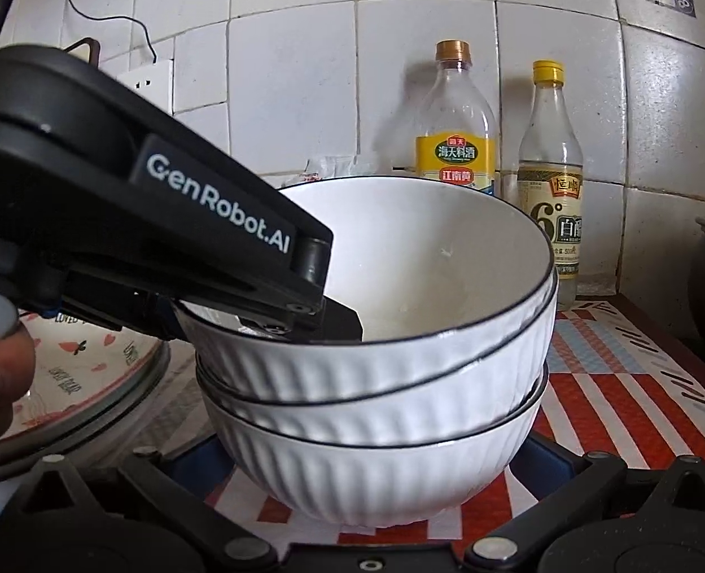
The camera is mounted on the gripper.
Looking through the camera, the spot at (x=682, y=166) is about 374 millimeters away.
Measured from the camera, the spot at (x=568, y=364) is 271 millimeters away.
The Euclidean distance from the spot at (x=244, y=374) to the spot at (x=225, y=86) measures 463 millimeters.
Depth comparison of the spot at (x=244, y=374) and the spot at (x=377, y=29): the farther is the spot at (x=377, y=29).
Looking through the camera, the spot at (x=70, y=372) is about 226 millimeters away.
